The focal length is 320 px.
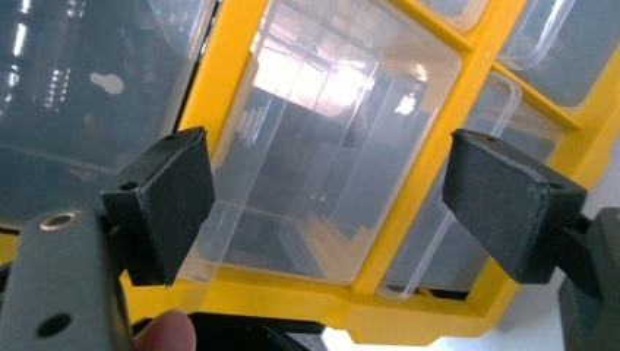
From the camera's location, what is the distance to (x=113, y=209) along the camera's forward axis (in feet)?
0.218

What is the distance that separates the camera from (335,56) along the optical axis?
0.381 feet

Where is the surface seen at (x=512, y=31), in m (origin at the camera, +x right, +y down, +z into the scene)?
(0.085, -0.060, 0.131)

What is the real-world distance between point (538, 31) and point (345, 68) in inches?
3.36

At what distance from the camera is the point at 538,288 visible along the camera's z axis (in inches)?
7.41

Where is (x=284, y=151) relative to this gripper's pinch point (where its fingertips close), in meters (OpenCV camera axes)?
(-0.014, -0.004, 0.012)

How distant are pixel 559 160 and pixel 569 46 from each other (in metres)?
0.060

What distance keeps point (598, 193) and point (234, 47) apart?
20.8 centimetres

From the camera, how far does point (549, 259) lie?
79 millimetres

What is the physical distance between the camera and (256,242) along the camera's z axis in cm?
12.7

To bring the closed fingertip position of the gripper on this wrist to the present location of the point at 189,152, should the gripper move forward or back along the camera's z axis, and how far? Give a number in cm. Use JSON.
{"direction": "back", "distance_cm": 2.7}

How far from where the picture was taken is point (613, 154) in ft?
0.580

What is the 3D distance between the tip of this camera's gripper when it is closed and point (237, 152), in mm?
30

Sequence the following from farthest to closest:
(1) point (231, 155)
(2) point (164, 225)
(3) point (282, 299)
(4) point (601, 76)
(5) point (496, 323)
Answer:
(5) point (496, 323) → (4) point (601, 76) → (3) point (282, 299) → (1) point (231, 155) → (2) point (164, 225)

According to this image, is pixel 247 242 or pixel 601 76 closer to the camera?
pixel 247 242

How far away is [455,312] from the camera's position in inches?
7.09

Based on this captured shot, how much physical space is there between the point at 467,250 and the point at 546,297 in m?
0.055

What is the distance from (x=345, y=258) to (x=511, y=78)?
0.356 feet

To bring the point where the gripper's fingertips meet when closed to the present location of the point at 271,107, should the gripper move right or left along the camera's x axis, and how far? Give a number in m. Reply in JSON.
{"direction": "left", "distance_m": 0.018}

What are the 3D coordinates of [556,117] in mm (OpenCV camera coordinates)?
(129, -30, 165)

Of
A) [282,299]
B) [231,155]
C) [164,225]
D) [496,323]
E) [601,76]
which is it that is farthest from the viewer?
[496,323]

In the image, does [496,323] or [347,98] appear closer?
[347,98]

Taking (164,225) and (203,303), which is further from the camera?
(203,303)

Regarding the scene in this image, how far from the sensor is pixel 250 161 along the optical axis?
0.114 metres

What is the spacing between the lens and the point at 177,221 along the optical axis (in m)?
0.077

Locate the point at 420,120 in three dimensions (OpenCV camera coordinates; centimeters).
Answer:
(4.7, -2.4, 13.6)

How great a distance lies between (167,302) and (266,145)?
0.060 metres
